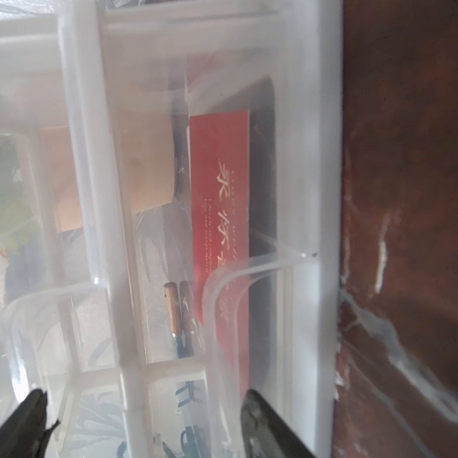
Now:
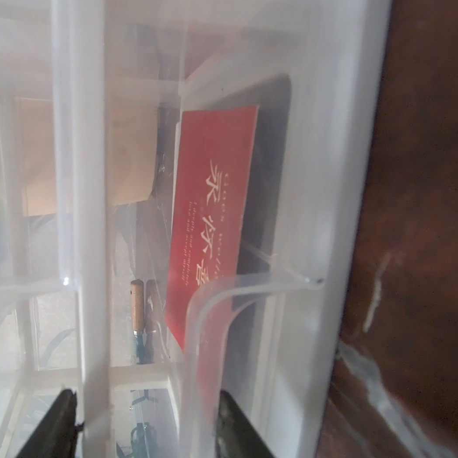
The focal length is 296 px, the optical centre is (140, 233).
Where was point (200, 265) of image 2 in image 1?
[220, 256]
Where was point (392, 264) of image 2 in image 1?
[392, 224]
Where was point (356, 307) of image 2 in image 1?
[366, 271]
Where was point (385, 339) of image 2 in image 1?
[395, 297]
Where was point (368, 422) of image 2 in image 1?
[390, 380]
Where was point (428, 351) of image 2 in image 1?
[432, 301]
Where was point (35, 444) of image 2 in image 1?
on the gripper
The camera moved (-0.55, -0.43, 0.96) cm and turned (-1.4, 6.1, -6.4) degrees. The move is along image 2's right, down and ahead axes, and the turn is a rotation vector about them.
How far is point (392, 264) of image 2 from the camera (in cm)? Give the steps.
Same point in image 1: (392, 224)
Lens distortion: small
Without the rotation = (392, 224) rotated by (1.4, -6.1, 6.4) degrees = (342, 242)
Parallax in x = 342 - 392 = -50 px
Pixels from centre = 342 - 140 = 202 px
Depth = (focal length * move right - pixels from centre * move ahead) / parallax = (296 * (-0.55) - 202 * 0.96) / (-50) = (-162.8 - 193.92) / (-50) = -356.72 / (-50) = 7.1 cm
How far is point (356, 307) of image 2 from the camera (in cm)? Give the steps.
Same point in image 1: (366, 271)
Lens distortion: small, but non-square pixels can throw off triangulation
Depth by eye: about 8.0 cm
